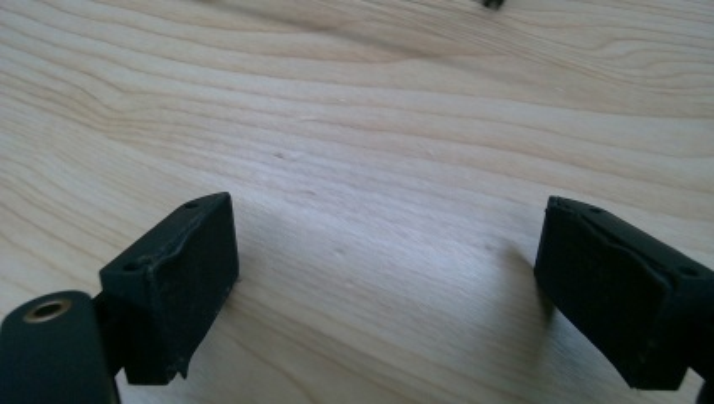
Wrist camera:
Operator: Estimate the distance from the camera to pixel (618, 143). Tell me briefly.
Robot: 120 millimeters or so.
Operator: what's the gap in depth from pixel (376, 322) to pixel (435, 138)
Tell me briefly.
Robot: Something like 26 millimeters.
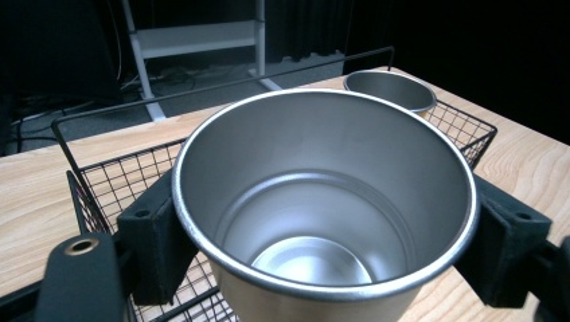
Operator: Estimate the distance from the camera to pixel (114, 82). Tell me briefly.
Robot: 1383 millimeters or so.
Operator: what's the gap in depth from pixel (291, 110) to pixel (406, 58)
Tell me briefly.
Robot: Something like 1133 millimeters.
